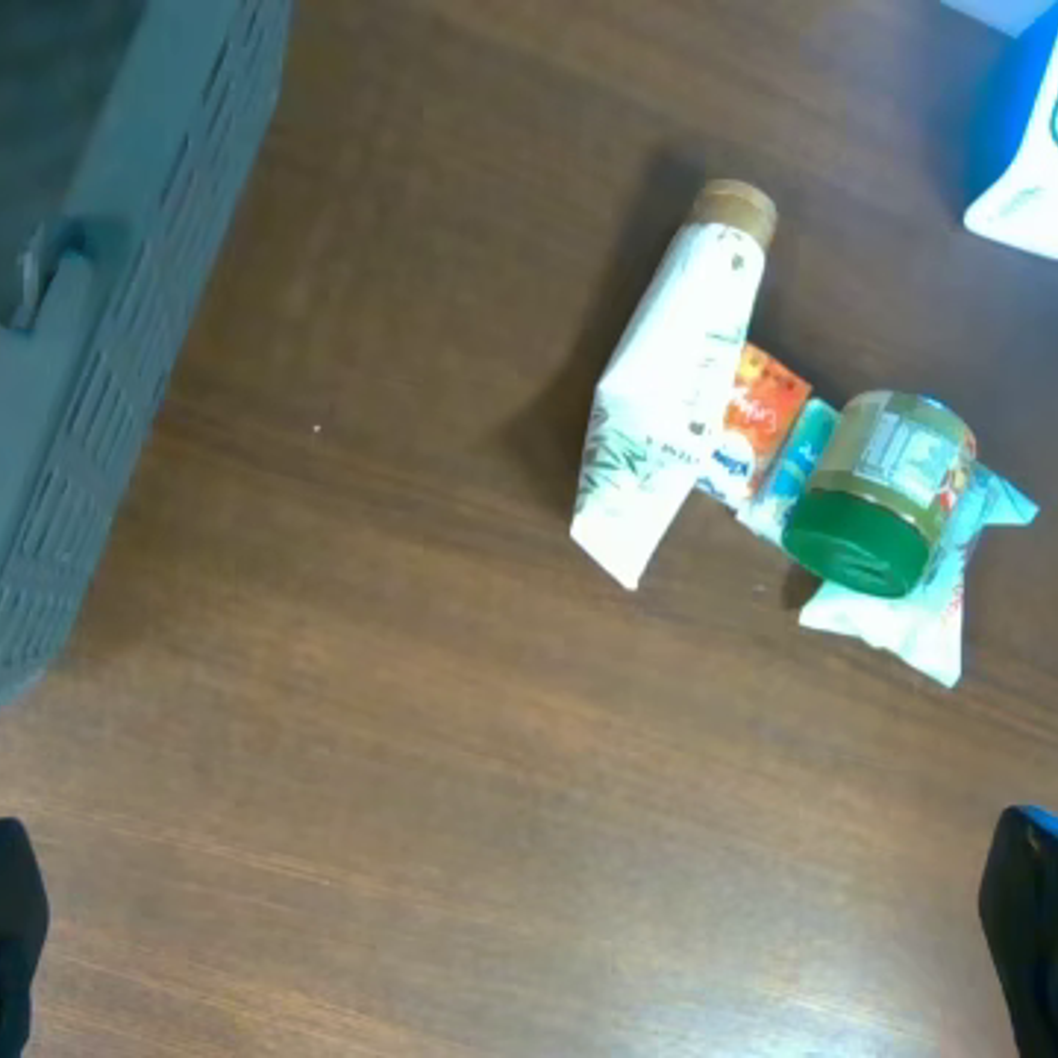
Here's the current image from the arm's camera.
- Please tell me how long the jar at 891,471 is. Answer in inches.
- close to 3.8 in
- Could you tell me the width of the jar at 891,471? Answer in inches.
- About 2.5 in, judging by the image.
